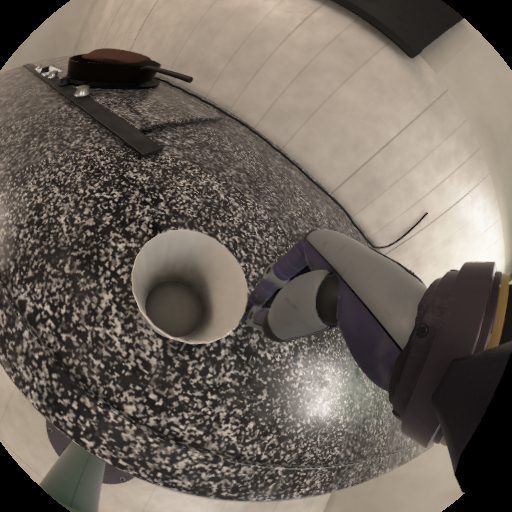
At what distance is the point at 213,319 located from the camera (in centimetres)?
19.8

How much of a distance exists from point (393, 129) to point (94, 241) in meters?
1.128

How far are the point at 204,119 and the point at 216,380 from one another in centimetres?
72.3

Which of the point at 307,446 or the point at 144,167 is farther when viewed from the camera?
the point at 144,167

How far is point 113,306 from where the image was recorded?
6.66 inches

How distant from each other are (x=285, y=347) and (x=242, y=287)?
0.520 feet

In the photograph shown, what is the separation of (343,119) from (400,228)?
68.7 centimetres

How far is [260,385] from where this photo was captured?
219 millimetres

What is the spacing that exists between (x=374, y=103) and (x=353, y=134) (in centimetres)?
20.7

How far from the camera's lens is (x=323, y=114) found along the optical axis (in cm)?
69.4

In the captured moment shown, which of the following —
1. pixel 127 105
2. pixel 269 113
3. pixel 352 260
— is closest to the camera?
pixel 352 260

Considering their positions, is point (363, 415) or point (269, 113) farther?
point (269, 113)

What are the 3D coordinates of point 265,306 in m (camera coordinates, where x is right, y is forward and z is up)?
(0.009, 0.181, -0.049)

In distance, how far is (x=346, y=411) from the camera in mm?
264

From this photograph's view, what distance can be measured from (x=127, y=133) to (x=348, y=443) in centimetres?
80.6

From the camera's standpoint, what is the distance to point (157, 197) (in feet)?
0.923

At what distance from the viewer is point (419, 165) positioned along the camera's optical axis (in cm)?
64.1

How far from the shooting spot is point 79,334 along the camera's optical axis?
0.421 ft

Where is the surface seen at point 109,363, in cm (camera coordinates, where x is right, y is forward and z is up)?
(-15.3, 13.5, -11.3)

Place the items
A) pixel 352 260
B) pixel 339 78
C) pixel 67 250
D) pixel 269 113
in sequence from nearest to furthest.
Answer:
1. pixel 352 260
2. pixel 67 250
3. pixel 339 78
4. pixel 269 113

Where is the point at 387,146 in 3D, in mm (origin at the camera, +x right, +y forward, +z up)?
(643, 667, 535)

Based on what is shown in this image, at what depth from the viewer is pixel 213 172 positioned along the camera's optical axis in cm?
40.7

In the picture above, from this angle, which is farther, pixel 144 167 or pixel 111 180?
pixel 144 167
